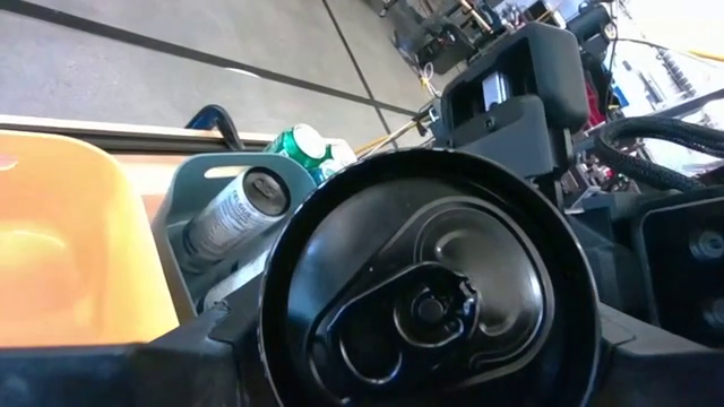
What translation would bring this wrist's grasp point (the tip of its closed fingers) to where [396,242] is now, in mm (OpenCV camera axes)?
(-4, -13, -42)

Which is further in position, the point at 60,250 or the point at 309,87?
the point at 309,87

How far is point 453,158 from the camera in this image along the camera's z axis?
72 millimetres

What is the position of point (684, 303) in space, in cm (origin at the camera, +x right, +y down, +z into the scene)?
(10.0, 3.0, 11.3)

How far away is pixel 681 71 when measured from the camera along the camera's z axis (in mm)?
3528

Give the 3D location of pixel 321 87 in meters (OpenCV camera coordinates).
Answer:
(-0.301, -0.830, 2.540)

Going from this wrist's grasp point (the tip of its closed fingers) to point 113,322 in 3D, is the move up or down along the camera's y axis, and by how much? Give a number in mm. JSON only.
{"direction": "down", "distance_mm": 81}

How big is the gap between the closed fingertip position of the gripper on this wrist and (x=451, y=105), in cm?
9.7

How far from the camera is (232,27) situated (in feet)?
6.929

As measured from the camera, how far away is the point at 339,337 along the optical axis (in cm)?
6.3

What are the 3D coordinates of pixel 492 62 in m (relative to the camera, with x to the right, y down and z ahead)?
(0.052, -0.059, 0.149)

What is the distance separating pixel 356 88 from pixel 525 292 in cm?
301.4

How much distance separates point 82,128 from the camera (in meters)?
0.393

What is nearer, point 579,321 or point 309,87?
point 579,321

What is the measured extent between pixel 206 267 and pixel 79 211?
132 millimetres

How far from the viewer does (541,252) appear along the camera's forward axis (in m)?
0.068

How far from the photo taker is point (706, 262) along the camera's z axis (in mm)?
108

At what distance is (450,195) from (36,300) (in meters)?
0.386

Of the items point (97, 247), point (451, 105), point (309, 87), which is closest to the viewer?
point (451, 105)

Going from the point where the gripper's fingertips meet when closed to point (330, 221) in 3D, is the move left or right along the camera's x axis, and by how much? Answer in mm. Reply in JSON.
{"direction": "left", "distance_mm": 17}

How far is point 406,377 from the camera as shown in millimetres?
62

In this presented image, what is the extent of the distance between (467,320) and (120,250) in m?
0.327

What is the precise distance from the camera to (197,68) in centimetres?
176.2

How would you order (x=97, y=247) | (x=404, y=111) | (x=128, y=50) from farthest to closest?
1. (x=404, y=111)
2. (x=128, y=50)
3. (x=97, y=247)

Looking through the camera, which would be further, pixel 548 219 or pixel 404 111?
pixel 404 111

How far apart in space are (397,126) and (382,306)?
3.165 meters

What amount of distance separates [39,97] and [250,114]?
2.802 ft
